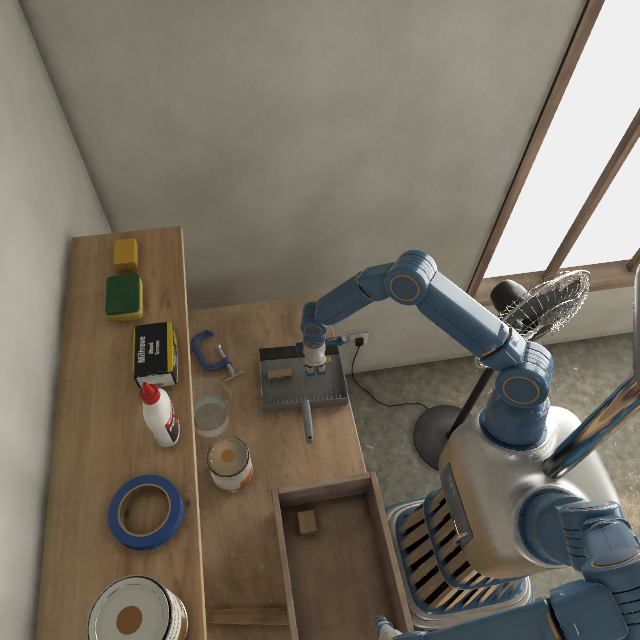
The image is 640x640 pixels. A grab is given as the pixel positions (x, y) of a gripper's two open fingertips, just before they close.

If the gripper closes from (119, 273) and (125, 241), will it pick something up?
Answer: Yes

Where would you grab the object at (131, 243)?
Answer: [[111, 258], [143, 255]]

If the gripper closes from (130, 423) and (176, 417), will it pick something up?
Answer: No

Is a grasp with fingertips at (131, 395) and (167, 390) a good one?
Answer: Yes

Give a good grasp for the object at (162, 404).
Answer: [[137, 403], [162, 385]]

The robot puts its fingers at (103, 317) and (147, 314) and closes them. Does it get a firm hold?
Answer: Yes

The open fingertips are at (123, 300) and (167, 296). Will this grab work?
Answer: No

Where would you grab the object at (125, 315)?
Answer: [[104, 301], [148, 298]]

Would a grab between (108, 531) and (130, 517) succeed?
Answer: Yes

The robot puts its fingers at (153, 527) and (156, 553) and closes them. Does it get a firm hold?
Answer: Yes

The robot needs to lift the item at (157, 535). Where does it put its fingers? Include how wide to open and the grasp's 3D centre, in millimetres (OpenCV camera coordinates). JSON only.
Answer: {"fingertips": [[160, 501], [180, 483]], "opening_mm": 42, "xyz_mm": [-246, 283, 902]}

